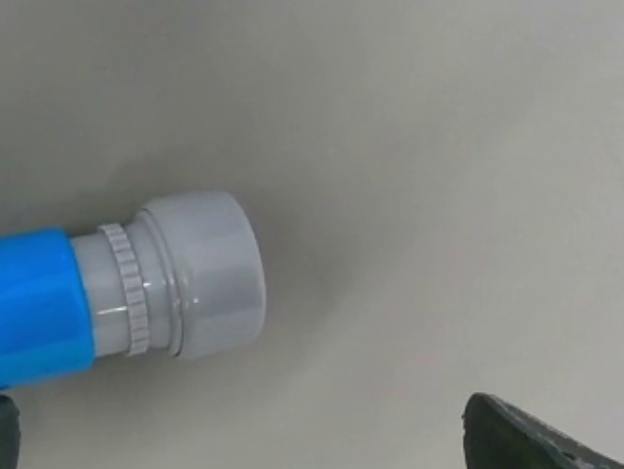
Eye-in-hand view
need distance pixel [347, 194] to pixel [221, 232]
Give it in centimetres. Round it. 5cm
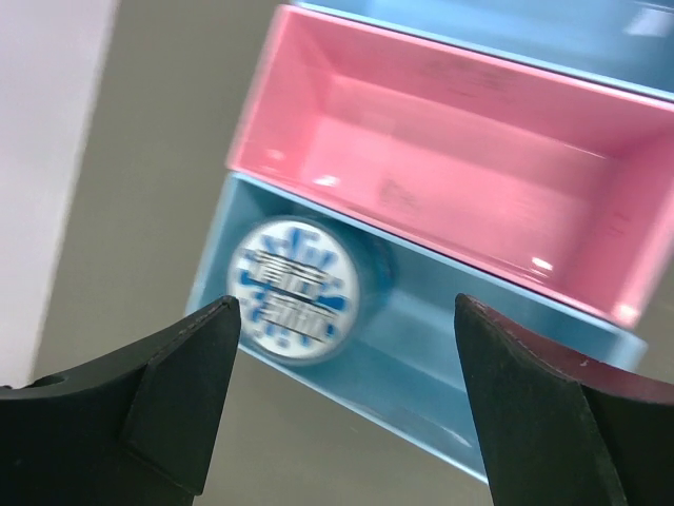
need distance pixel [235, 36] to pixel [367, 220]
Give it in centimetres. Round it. 18cm
